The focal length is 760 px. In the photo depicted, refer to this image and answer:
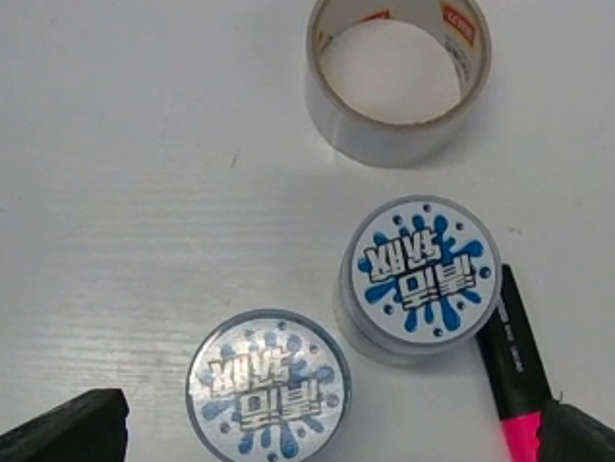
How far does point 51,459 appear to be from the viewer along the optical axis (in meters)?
0.12

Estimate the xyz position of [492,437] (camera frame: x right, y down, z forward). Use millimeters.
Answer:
(89, 99, 351)

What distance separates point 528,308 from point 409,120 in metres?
0.11

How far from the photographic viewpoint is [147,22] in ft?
1.32

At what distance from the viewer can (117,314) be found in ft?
1.19

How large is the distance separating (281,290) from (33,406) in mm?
126

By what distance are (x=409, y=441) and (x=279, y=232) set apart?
119mm

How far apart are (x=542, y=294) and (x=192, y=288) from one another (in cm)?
17.1

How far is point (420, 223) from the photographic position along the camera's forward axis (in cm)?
30.6

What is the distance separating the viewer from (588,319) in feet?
1.21

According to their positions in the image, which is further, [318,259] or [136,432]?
[318,259]

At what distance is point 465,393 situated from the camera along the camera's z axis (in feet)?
1.17

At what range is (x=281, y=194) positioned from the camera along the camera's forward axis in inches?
14.96

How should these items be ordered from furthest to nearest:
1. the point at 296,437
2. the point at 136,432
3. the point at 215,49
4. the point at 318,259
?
1. the point at 215,49
2. the point at 318,259
3. the point at 136,432
4. the point at 296,437

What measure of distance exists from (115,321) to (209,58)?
5.49 inches

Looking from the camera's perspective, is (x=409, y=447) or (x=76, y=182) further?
(x=76, y=182)

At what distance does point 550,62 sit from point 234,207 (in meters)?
0.18

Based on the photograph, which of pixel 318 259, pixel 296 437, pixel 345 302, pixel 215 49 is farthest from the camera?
pixel 215 49

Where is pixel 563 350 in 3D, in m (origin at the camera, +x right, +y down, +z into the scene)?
(0.126, 0.059, 0.363)

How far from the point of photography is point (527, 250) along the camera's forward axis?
0.38 m

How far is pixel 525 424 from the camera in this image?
340 mm

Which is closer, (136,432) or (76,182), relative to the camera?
(136,432)

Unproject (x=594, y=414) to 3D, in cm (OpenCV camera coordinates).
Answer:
(14.1, 8.9, 35.5)
